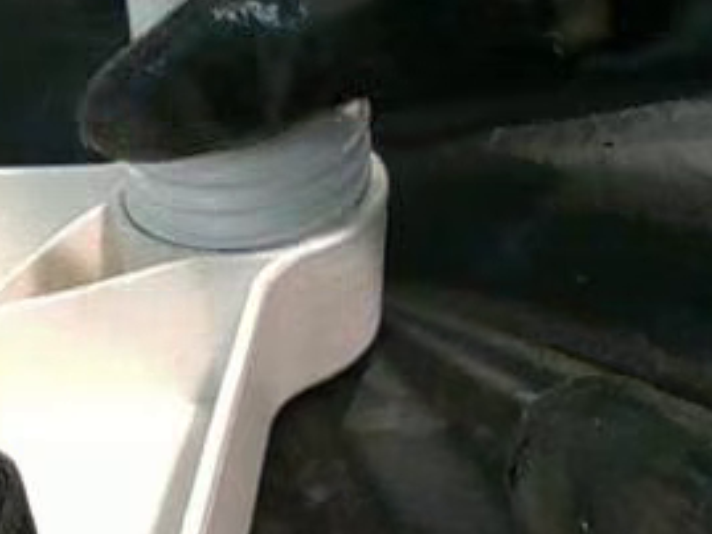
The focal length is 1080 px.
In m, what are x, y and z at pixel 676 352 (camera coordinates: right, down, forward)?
(0.066, 0.018, 0.239)

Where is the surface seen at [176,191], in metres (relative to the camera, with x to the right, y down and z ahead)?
(-0.035, -0.015, 0.209)

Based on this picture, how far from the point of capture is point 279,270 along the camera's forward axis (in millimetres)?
213

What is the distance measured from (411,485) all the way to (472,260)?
0.068 meters

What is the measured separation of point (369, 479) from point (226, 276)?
4.9 centimetres

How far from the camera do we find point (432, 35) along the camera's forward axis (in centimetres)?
18.0

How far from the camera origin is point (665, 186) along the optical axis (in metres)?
0.277

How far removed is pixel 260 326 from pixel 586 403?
4.54 inches

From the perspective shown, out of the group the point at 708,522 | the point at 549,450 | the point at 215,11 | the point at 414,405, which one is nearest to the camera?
the point at 708,522

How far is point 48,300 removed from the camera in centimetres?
20.6

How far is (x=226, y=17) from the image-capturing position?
17.6 cm

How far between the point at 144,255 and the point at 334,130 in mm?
46

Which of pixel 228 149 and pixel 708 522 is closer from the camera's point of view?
pixel 708 522

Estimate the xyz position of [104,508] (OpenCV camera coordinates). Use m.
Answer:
(-0.047, 0.045, 0.197)

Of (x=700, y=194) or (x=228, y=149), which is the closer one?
(x=228, y=149)

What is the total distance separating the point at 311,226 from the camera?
216 mm

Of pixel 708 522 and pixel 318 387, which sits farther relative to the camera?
pixel 318 387

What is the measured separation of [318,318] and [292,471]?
1.28 inches

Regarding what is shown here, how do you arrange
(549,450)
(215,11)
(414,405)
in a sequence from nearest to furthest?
(549,450), (215,11), (414,405)

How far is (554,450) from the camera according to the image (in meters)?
0.101

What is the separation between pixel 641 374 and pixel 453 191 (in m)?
0.070

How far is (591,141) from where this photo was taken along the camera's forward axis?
0.289 metres

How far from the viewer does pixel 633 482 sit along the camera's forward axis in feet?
0.287
